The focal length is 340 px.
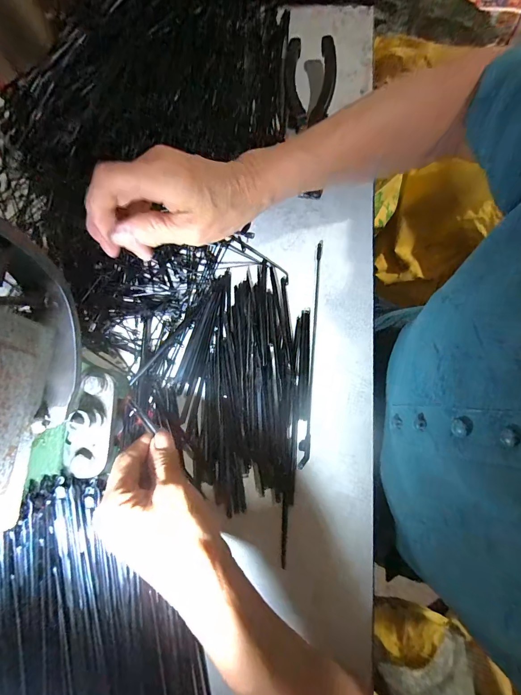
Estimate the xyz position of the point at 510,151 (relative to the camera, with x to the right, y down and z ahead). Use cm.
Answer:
(17.6, -13.8, 24.0)

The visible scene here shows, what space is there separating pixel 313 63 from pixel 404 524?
1.526 ft

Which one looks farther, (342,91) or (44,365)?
(342,91)

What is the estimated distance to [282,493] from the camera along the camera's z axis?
288 mm

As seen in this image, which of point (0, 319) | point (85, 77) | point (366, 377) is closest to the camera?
point (0, 319)

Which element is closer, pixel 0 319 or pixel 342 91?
pixel 0 319

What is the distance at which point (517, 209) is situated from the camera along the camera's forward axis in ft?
0.711

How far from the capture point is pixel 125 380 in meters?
0.311

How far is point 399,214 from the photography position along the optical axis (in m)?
0.736

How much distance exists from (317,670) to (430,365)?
8.00 inches

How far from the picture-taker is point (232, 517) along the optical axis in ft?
0.918

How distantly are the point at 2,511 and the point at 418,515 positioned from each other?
0.234m

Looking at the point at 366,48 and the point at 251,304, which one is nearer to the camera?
the point at 251,304

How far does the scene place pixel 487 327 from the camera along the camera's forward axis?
8.25 inches

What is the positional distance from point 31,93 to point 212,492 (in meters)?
0.426

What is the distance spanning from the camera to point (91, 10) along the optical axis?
352 mm

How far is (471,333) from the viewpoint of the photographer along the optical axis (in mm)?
218

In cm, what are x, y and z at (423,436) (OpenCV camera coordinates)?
(11.1, 6.1, 23.3)

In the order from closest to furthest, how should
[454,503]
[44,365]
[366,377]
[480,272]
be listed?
[44,365], [454,503], [480,272], [366,377]

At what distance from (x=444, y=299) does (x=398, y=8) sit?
675 mm

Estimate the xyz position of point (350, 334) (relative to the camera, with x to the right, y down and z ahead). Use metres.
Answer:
(0.083, -0.012, 0.314)

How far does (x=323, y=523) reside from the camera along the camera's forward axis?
0.285 meters

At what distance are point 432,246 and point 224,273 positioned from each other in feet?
2.012
